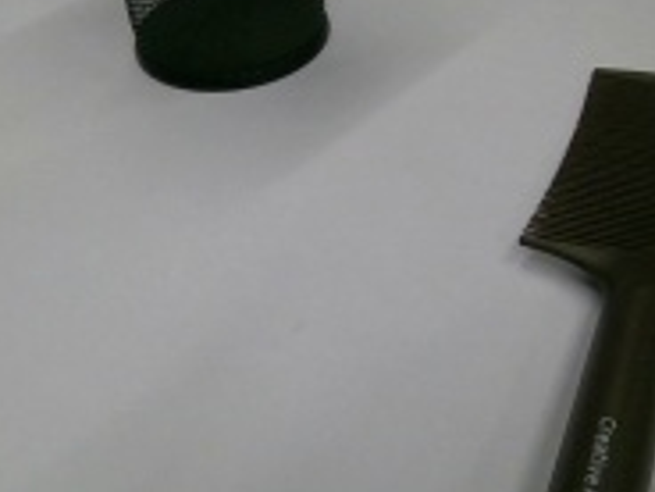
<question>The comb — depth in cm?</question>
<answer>around 18.7 cm</answer>
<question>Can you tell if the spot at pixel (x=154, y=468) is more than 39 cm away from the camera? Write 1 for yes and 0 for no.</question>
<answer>0</answer>
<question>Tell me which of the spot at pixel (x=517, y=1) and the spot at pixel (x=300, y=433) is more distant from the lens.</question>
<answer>the spot at pixel (x=517, y=1)</answer>
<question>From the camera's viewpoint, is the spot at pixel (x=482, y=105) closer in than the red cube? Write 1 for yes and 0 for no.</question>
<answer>The camera can't see the red cube from here.</answer>
